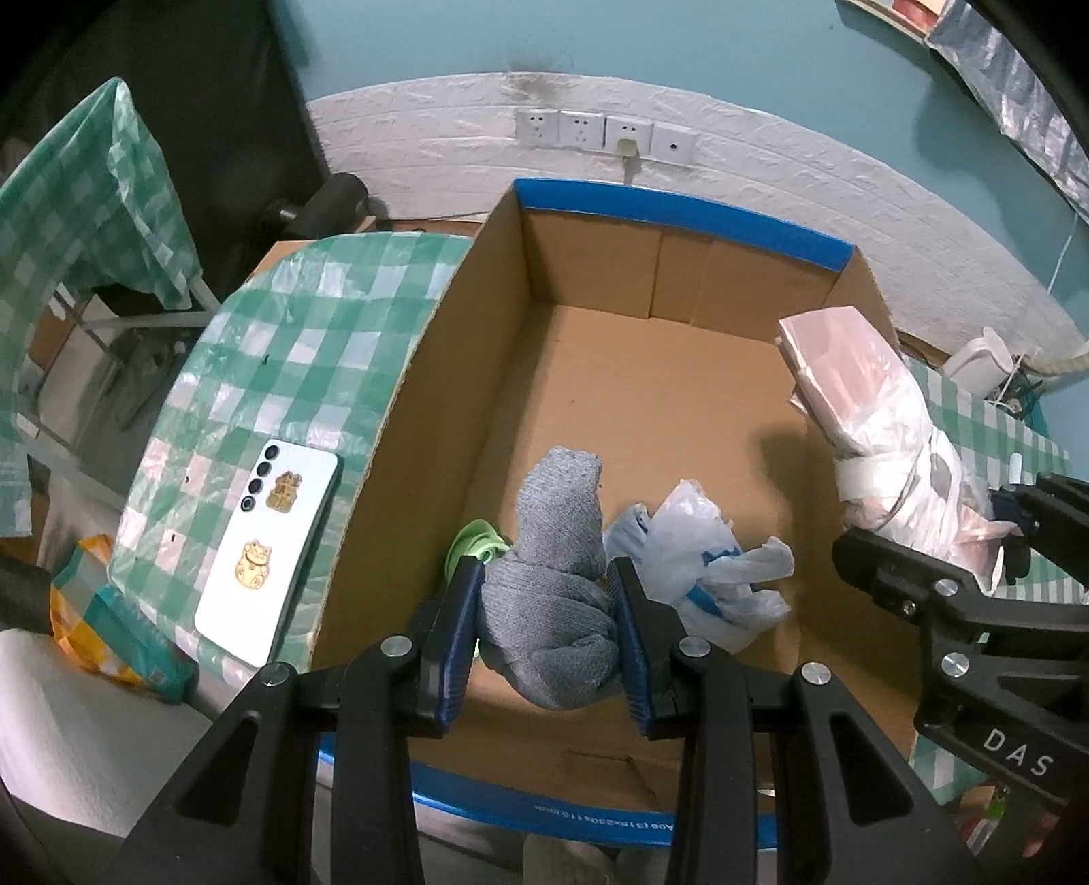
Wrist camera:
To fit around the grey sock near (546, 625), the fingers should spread 3.2 cm.
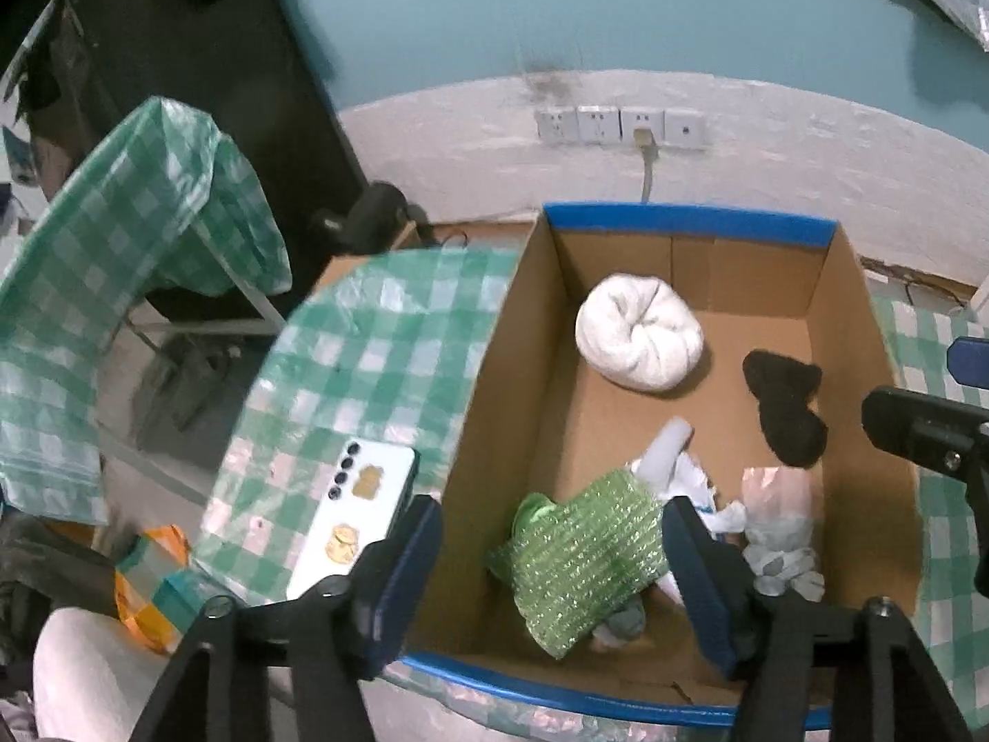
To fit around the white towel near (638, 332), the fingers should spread 8.7 cm.
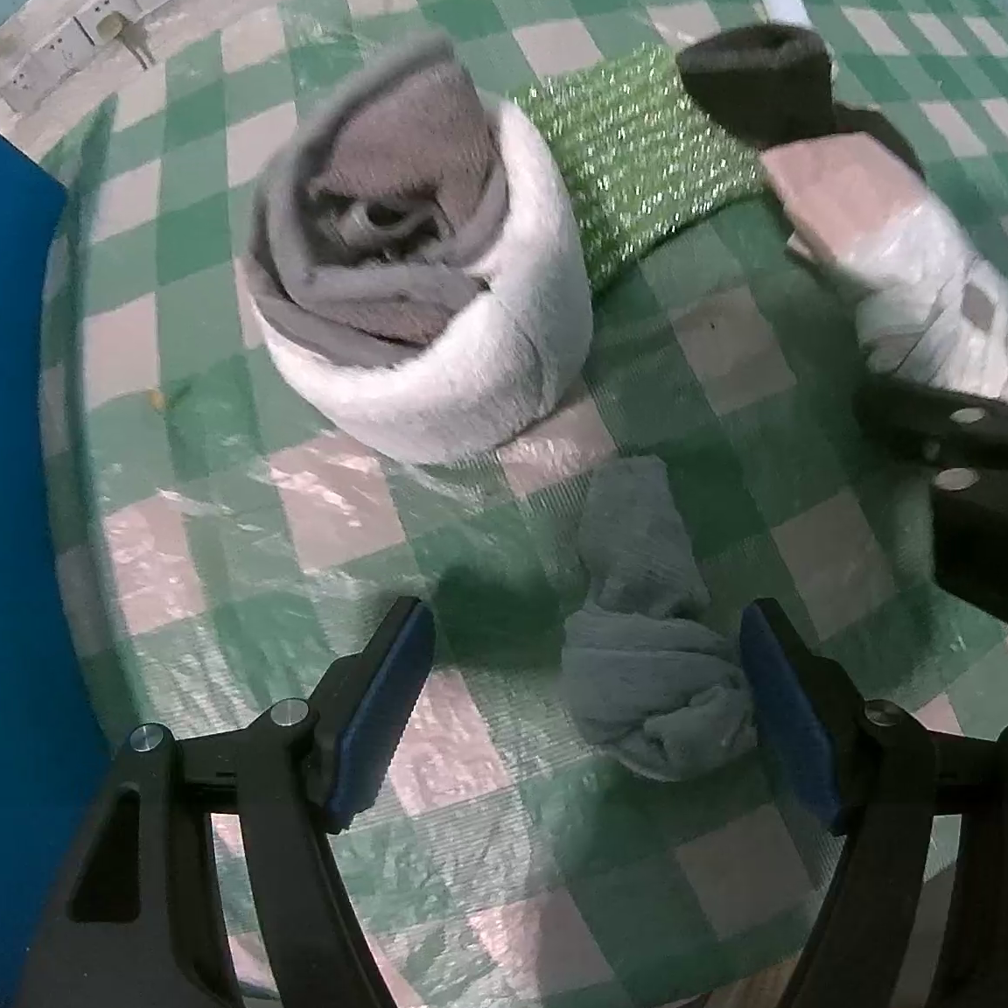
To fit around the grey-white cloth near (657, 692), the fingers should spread 3.5 cm.
